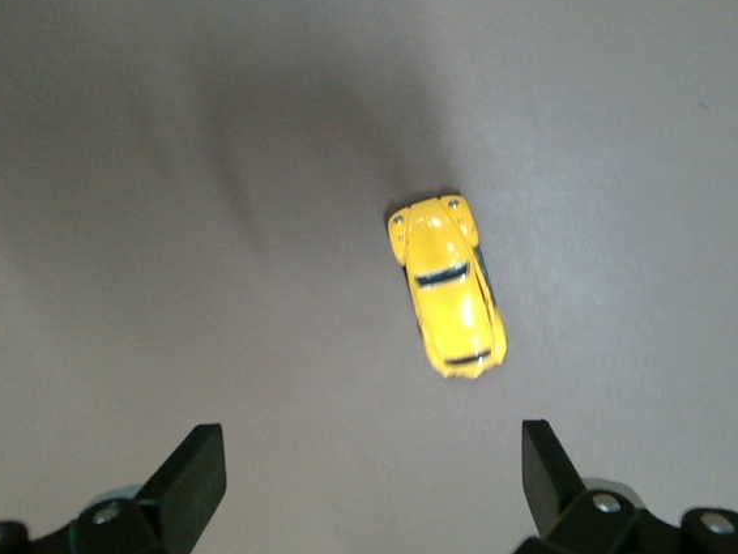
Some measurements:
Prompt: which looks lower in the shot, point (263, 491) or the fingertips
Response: Point (263, 491)

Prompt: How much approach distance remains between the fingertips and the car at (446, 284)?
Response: 3.3 inches

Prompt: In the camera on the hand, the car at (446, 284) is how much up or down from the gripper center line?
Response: Up: 1.2 inches

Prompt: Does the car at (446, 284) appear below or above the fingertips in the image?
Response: Above

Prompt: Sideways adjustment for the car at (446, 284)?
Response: Right: 1.2 inches

